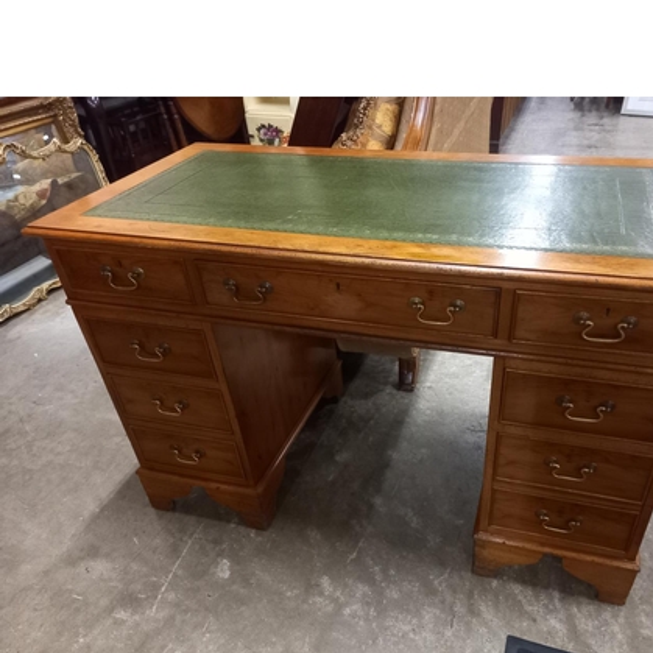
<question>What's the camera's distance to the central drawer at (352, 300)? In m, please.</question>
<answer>1.291</answer>
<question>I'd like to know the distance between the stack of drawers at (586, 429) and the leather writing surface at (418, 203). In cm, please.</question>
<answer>51.8</answer>
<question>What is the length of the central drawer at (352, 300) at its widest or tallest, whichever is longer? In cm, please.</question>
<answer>51.1</answer>
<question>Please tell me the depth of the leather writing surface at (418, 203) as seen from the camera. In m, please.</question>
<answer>1.391</answer>
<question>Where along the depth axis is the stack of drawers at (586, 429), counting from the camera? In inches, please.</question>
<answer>52.1</answer>
